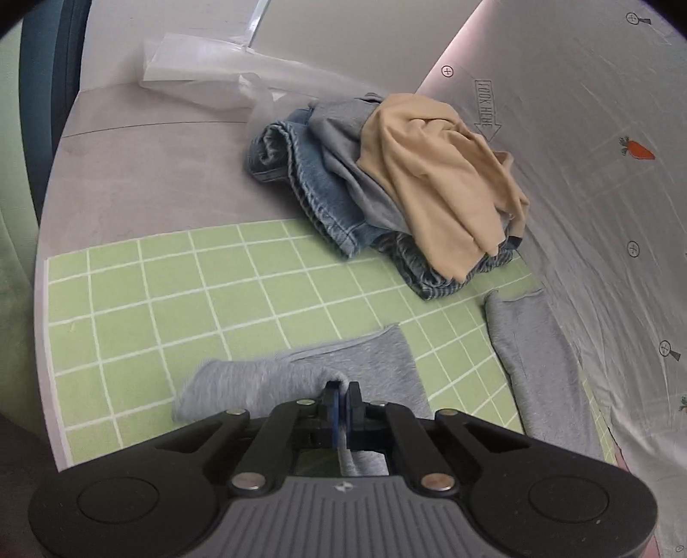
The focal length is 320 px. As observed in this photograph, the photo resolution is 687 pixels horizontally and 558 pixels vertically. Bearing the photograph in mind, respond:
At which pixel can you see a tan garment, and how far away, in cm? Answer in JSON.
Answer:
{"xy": [437, 180], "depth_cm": 30.0}

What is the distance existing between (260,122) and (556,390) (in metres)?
0.566

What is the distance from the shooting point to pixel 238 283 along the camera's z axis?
0.262 meters

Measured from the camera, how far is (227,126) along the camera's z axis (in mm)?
370

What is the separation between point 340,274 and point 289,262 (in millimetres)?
53

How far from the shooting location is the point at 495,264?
1.588 ft

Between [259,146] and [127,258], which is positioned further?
[259,146]

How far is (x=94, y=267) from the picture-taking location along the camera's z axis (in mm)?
204

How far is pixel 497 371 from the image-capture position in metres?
0.360

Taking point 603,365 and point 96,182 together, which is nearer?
point 96,182

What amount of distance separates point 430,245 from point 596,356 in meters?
0.459

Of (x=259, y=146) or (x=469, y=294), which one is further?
(x=469, y=294)

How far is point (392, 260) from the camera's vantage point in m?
0.365

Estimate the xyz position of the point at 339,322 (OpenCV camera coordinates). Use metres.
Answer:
(-0.002, 0.008, 0.288)

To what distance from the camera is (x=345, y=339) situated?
277mm

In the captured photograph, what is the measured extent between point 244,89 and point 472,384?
46.3 cm

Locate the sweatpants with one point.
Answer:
(351, 361)

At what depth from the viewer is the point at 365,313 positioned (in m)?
0.307

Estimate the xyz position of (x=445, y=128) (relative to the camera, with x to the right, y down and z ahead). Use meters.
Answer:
(0.127, -0.227, 0.331)

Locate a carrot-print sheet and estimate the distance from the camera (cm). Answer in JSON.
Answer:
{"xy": [600, 193], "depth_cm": 42.1}
